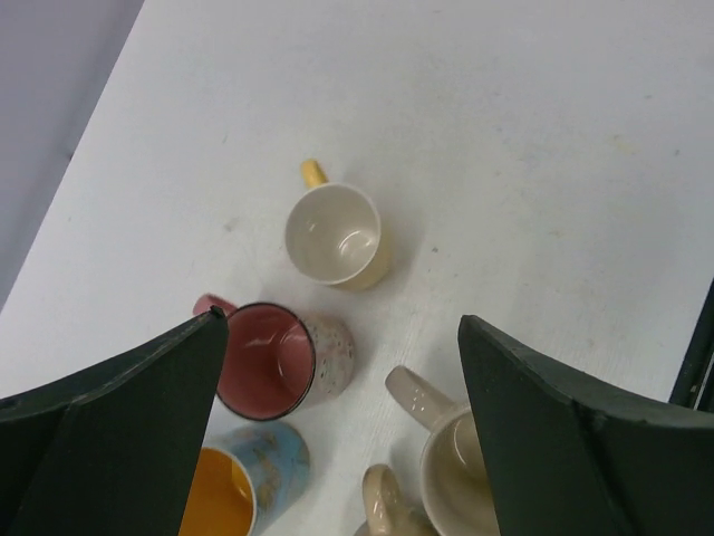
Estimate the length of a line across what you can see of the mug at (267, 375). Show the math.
Physical span ≈ 8.3 cm
Edge pixels: (261, 420), (278, 305)
Span in pixels = √((278 − 261)² + (420 − 305)²) = 116 px
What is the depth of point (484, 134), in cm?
42.0
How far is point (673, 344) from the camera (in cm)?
35.2
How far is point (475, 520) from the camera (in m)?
0.288
